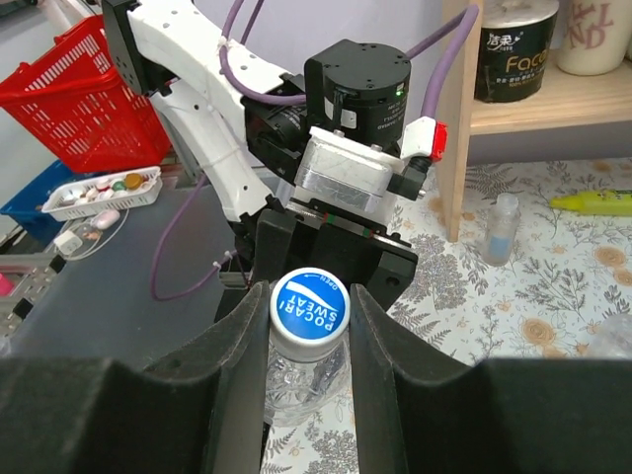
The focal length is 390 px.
Prompt: Someone says the blue-topped cap @ [310, 298] is nearer to the camera than the yellow tube. Are they right?
Response: yes

Prompt: If a cursor moved straight across the picture from right to left, would it pass the blue-topped cap @ [310, 298] before the yellow tube?
Response: no

Prompt: If you numbered the small bottle @ [504, 219] and the blue-topped cap @ [310, 298] from right to left, which would get number 1: the small bottle @ [504, 219] or the blue-topped cap @ [310, 298]?
Response: the small bottle

Prompt: To blur out the part of the red basket @ [71, 99] for privacy, which half of the image should I blur, right or left?
Response: left

Prompt: Which half of the photo could be discarded by mistake without losing the part of the red basket @ [71, 99], left or right?
Response: right

